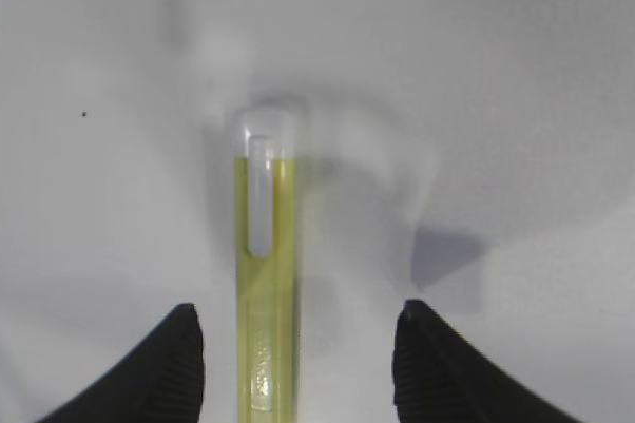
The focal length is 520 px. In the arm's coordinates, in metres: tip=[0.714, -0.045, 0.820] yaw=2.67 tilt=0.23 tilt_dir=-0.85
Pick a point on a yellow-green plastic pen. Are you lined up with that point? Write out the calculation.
Yellow-green plastic pen: pixel (267, 322)
Going straight down, the gripper lands at: (311, 271)
Error right in the picture ≈ -0.011 m
Error up in the picture ≈ -0.014 m
Picture right, in the arm's axes = (cos(yaw), sin(yaw)) = (cos(2.67), sin(2.67)) = (-0.891, 0.454)
Picture up, in the arm's axes = (-sin(yaw), cos(yaw)) = (-0.454, -0.891)
Move = error right × picture right + error up × picture up = -0.011 × (-0.891, 0.454) + (-0.014) × (-0.454, -0.891) = (0.016, 0.007) m
Target = tip + move = (0.714, -0.045) + (0.016, 0.007) = (0.730, -0.038) m
Distance to move = √(0.016² + 0.007²) = 0.017 m
Lined up (within 0.02 m)? 0.017 < 0.02, so yes
